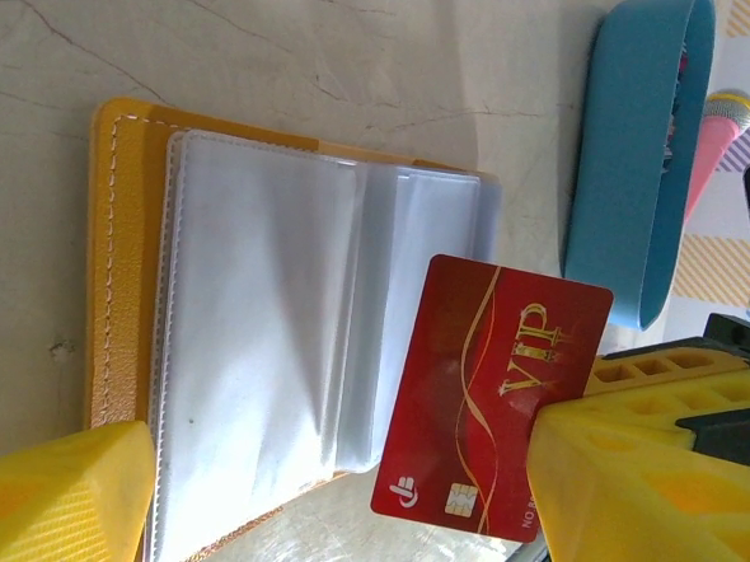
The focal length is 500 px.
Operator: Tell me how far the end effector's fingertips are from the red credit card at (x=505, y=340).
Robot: That's about 7.1 centimetres.
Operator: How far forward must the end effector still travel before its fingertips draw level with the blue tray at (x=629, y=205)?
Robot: Estimated 17.7 centimetres.
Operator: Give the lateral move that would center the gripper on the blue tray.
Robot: About 15.4 centimetres right.
